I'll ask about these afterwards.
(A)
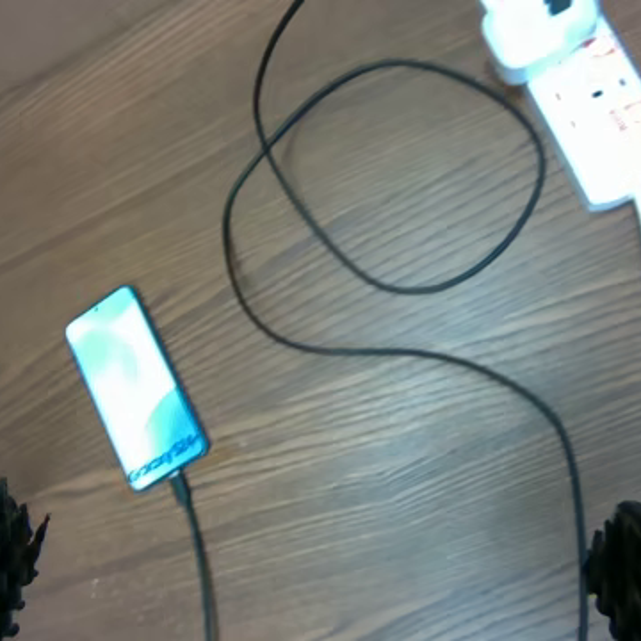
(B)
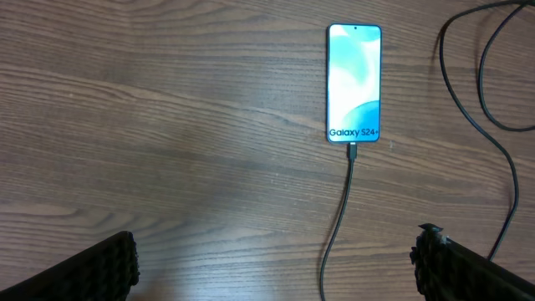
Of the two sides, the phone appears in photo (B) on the right.
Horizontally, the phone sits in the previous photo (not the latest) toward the left.
